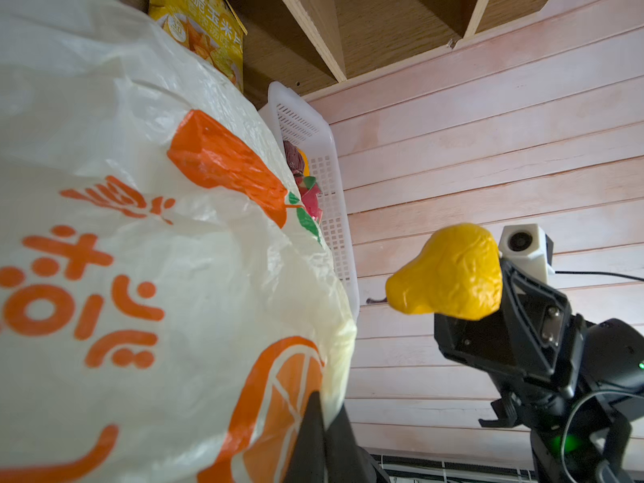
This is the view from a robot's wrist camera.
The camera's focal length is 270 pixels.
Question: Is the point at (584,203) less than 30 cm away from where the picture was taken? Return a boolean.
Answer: False

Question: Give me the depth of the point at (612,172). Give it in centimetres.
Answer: 47.1 cm

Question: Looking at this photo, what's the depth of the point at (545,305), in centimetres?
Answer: 21.2 cm

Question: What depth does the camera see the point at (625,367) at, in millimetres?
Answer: 229 mm

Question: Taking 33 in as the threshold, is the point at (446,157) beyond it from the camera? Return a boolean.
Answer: False

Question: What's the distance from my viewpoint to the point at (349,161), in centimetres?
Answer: 59.8 cm

